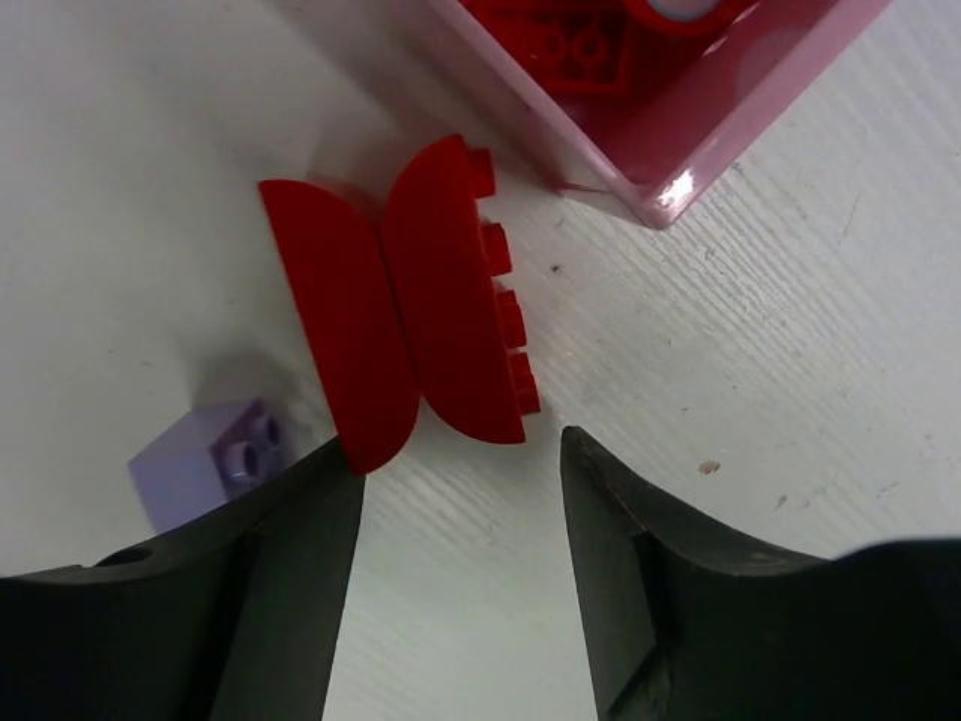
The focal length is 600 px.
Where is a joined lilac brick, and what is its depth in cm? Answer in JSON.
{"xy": [221, 449], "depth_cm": 13.4}
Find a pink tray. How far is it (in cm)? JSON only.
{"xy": [652, 153], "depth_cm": 7.8}
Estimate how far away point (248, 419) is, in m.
0.147
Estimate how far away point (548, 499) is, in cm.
16.5
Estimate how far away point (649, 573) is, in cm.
7.1
